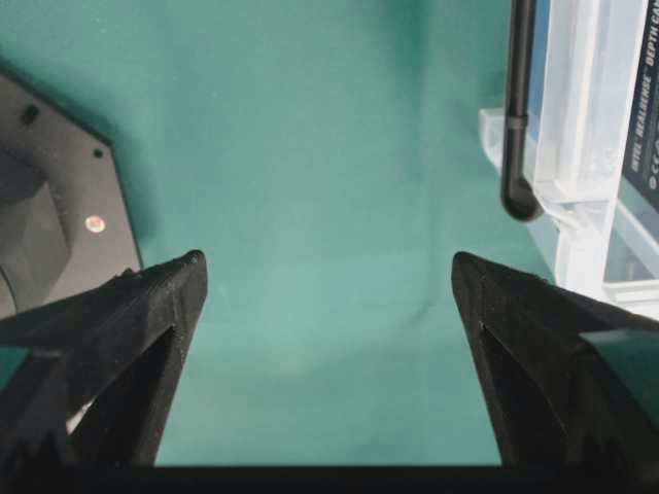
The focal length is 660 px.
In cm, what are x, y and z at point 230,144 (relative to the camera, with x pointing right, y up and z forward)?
(-5.2, 5.8, 38.5)

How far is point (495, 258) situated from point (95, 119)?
0.865ft

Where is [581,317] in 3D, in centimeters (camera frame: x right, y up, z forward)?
(4.6, -1.3, 11.5)

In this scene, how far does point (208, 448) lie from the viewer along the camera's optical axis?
0.515 m

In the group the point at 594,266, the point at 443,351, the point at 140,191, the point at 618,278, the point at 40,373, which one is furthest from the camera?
the point at 443,351

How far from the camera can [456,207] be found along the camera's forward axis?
41.1 cm

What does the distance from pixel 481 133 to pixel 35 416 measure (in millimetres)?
334

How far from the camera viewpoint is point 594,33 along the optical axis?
20.2 cm

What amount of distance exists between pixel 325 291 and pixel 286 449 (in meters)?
0.154

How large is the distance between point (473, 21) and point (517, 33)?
0.098 meters

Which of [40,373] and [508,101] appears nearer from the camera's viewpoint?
[40,373]

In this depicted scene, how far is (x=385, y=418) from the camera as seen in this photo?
19.77 inches

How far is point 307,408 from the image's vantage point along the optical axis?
0.495m

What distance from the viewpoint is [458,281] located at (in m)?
0.169

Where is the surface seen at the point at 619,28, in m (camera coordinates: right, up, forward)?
(0.093, 0.066, 0.201)

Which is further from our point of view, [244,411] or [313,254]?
[244,411]

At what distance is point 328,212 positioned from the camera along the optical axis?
16.15 inches

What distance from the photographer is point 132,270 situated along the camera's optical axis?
40.6cm

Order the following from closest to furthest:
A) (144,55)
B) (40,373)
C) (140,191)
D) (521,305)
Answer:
1. (40,373)
2. (521,305)
3. (144,55)
4. (140,191)

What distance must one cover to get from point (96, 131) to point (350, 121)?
147 millimetres

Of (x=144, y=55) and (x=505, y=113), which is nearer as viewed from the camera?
(x=505, y=113)

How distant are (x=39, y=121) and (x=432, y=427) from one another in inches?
13.93

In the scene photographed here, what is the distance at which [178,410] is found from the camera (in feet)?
1.619
